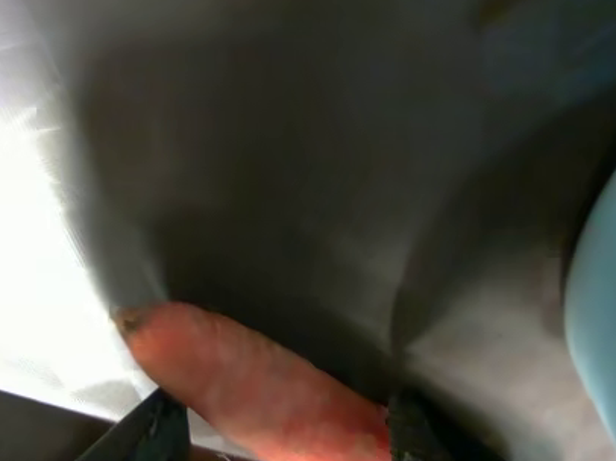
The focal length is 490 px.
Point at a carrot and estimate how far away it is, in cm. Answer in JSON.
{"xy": [281, 408], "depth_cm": 9.0}
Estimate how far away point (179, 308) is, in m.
0.087
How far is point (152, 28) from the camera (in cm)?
6.8
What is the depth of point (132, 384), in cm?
10.0
